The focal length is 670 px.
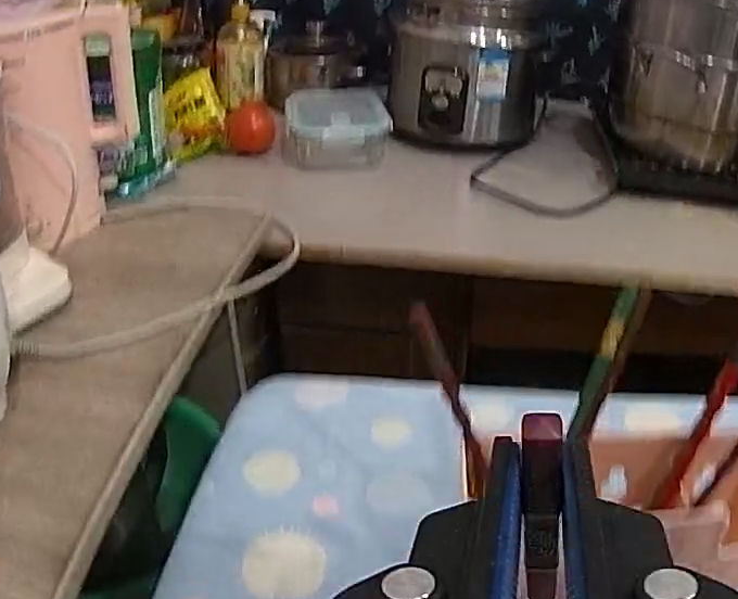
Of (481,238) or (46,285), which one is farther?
(481,238)

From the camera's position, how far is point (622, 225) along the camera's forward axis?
2.661 ft

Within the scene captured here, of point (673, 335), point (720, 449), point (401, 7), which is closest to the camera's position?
point (720, 449)

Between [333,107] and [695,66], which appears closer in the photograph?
[695,66]

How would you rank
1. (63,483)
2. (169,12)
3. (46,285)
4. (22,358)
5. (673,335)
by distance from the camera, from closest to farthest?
(63,483) → (22,358) → (46,285) → (673,335) → (169,12)

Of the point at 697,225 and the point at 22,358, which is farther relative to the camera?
the point at 697,225

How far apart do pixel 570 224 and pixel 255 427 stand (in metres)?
0.472

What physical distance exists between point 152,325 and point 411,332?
1.502 ft

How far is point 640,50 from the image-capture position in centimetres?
82.7

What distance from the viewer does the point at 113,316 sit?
0.591 meters

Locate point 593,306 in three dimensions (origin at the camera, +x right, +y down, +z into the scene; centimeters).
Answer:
(29.5, 1.0, 84.9)

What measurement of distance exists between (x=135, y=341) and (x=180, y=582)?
8.43 inches

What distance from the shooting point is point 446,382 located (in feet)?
1.101

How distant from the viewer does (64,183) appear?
0.669 metres

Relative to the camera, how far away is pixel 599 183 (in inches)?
36.25

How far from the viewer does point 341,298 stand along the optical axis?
938mm

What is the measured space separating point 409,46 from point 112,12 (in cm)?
46.3

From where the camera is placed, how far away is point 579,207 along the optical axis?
83.8 cm

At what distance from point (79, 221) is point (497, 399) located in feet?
1.631

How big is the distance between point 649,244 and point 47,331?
682 mm

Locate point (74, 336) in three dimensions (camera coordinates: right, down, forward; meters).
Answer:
(-0.269, 0.034, 0.561)

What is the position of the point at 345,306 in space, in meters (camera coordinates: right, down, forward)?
(-0.033, 0.010, 0.945)

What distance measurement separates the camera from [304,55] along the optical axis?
1.097 m
